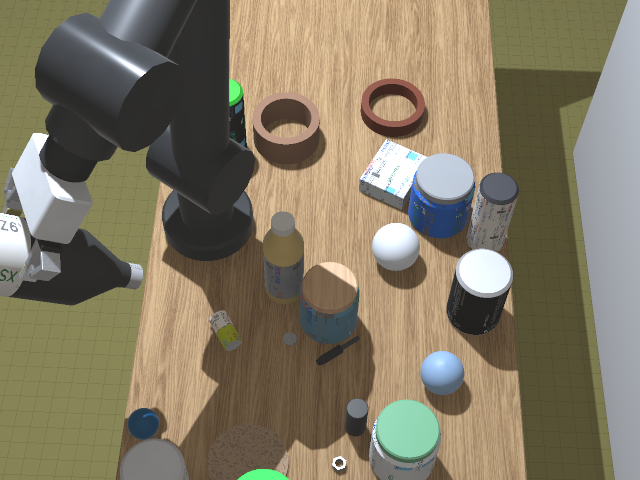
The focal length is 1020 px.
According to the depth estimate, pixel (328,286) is 1.31 m from the camera.
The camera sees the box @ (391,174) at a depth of 1.50 m.
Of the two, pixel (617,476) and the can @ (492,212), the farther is pixel (617,476).
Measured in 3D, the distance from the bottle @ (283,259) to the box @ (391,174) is 0.27 m.
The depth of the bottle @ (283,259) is 1.31 m.
